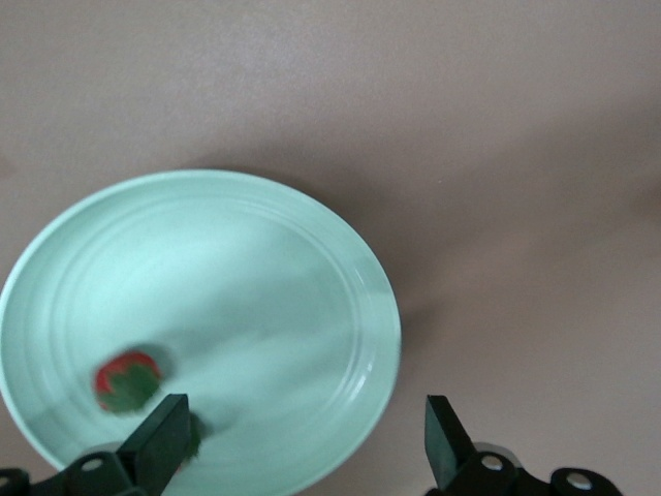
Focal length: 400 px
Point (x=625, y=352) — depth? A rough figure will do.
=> 28 cm.
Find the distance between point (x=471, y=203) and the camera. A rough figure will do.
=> 23 cm.
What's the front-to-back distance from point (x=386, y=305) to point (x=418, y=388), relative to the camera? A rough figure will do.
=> 4 cm.
